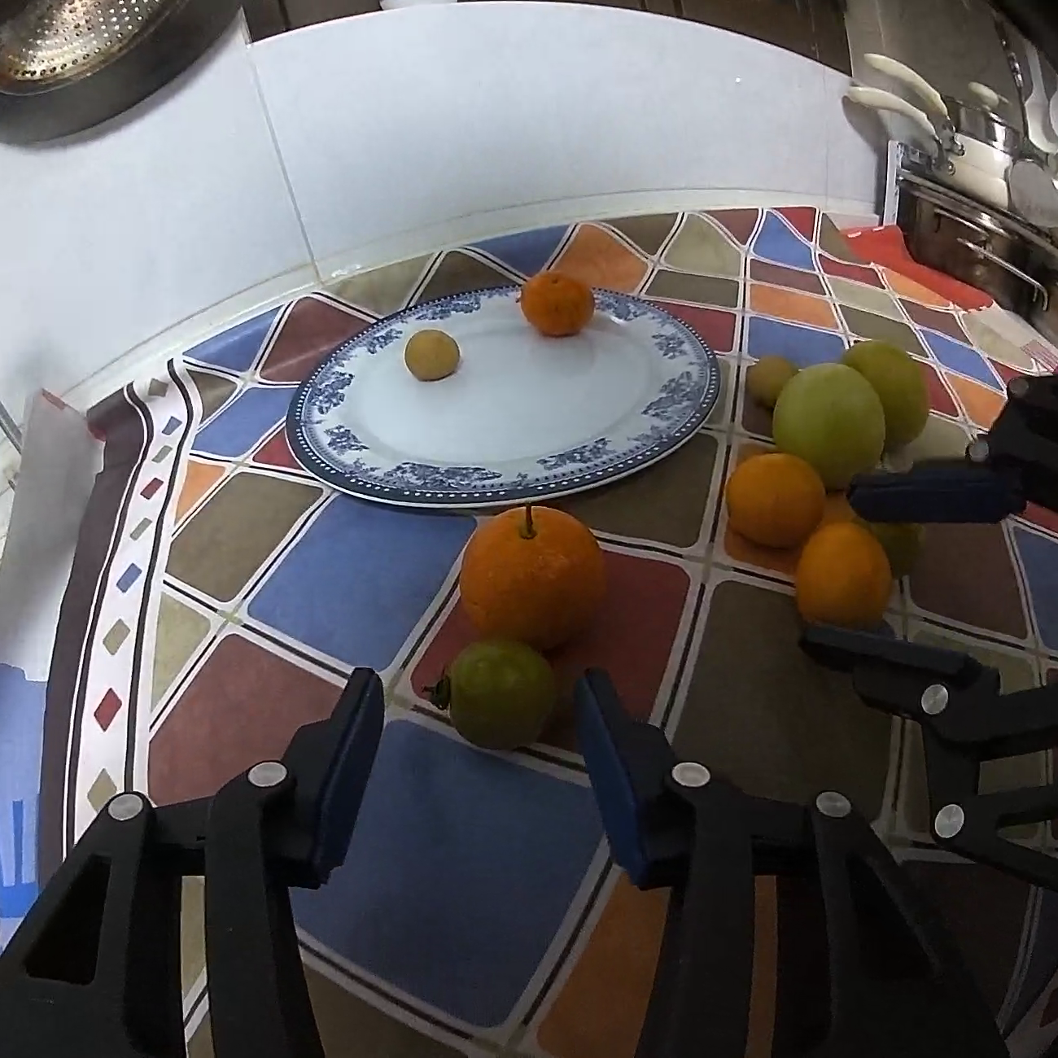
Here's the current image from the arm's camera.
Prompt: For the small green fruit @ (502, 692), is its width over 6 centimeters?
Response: no

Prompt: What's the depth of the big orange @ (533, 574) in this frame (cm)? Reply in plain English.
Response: In camera coordinates, the big orange @ (533, 574) has a depth of 12.5 centimeters.

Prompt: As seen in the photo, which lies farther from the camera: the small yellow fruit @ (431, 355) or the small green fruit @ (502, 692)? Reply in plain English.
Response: Of the two, the small yellow fruit @ (431, 355) and the small green fruit @ (502, 692), the farther is the small yellow fruit.

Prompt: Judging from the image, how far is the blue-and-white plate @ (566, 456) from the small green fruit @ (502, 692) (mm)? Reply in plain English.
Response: As the crow flies, the blue-and-white plate @ (566, 456) to the small green fruit @ (502, 692) is 104 millimeters.

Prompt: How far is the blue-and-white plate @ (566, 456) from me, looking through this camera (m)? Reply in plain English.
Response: Relative to the camera, the blue-and-white plate @ (566, 456) sits at a depth of 0.186 meters.

